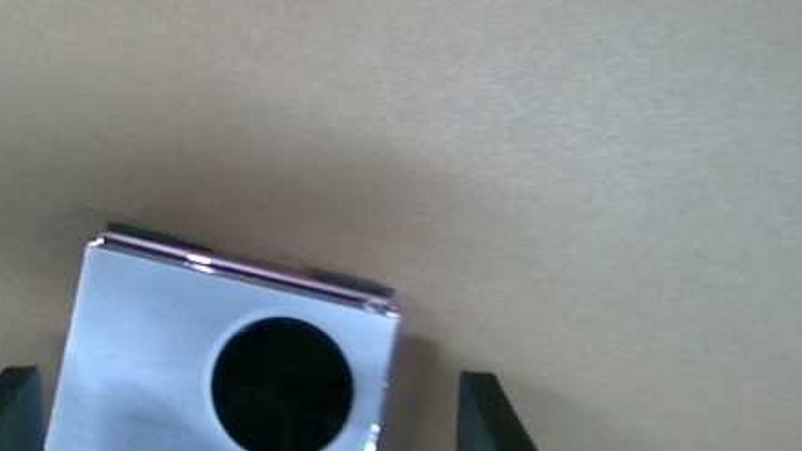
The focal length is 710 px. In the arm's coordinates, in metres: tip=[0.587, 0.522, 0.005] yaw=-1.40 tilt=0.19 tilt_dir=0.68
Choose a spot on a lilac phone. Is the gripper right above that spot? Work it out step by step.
Lilac phone: pixel (209, 420)
Spot straight below the gripper: (256, 387)
Error right in the image ≈ -0.009 m
Error up in the image ≈ -0.006 m
Image right, in the arm's axes = (cos(yaw), sin(yaw)) = (cos(-1.40), sin(-1.40)) = (0.170, -0.985)
Image up, in the arm's axes = (-sin(yaw), cos(yaw)) = (0.985, 0.170)
Move = error right * image right + error up * image up = -0.009 * (0.170, -0.985) + (-0.006) * (0.985, 0.170) = (-0.007, 0.008) m
Target = tip + move = (0.587, 0.522) + (-0.007, 0.008) = (0.580, 0.530) m
Distance to move = sqrt((-0.007)^2 + 0.008^2) = 0.011 m
Lined up (within 0.02 m)? 0.011 < 0.02, so yes
